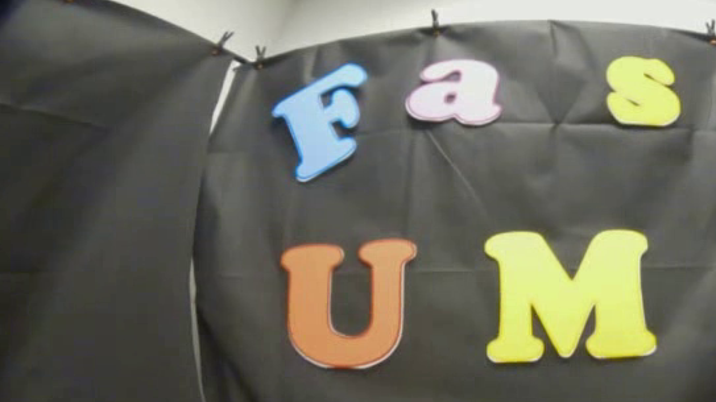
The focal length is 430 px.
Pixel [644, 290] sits 71 cm from the camera.
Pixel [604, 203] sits 83 cm from the camera.
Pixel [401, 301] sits 87 cm from the camera.
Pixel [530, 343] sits 74 cm from the camera.
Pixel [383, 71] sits 120 cm from the camera.
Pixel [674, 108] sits 86 cm from the camera.
